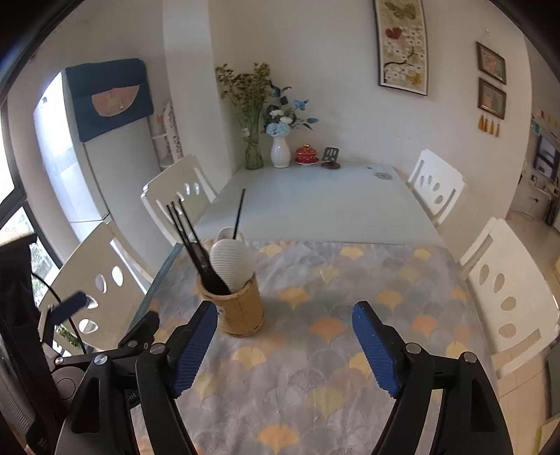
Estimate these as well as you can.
Work out how far the spot at pixel column 206, row 213 is from the camera's viewpoint. Measure in cm.
=> Around 72 cm.
what depth is the spot at pixel column 112, row 155 at
Measure in cm.
=> Around 76 cm.
Please estimate how far the spot at pixel column 336, row 196 lies from the spot at pixel column 147, row 356. Measure in cm.
=> Around 75 cm.
How far is the spot at pixel column 188, row 406 from me, looking through this camera? Measure in cm.
=> Around 26 cm.
From the camera's point of view, which is nearer: the spot at pixel column 336, row 196 or the spot at pixel column 147, row 356?
=> The spot at pixel column 147, row 356.
